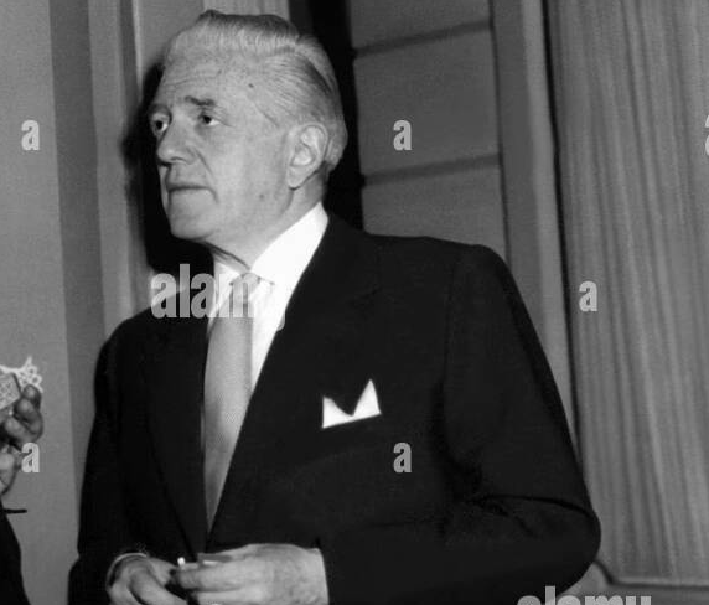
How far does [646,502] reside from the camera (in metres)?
3.03

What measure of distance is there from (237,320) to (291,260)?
0.35ft

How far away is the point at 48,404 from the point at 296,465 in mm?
499

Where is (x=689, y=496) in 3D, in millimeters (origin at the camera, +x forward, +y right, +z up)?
(2977, 675, -394)

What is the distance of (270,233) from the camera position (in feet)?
6.17

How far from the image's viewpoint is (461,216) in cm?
341

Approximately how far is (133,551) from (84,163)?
2.09 feet

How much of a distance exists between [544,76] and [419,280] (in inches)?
58.3

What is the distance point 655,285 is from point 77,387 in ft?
4.56

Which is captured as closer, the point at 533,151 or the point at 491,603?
the point at 491,603

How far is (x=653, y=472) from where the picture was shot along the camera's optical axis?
303 centimetres

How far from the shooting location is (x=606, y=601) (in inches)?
121

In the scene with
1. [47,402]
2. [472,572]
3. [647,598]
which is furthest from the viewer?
[647,598]

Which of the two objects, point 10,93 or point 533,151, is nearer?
point 10,93

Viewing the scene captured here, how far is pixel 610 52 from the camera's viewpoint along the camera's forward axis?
3.12 meters

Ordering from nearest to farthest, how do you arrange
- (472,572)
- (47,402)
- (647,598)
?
(472,572)
(47,402)
(647,598)

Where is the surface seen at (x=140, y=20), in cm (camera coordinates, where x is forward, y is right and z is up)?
(222, -33, 43)

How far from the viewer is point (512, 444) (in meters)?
1.75

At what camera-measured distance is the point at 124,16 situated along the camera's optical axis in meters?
2.22

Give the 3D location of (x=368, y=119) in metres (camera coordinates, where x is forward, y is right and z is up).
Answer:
(3.60, 0.03, 0.45)

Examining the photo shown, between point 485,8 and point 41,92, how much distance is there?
5.06 feet

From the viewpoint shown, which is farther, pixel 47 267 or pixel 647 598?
pixel 647 598

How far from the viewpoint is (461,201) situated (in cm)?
342
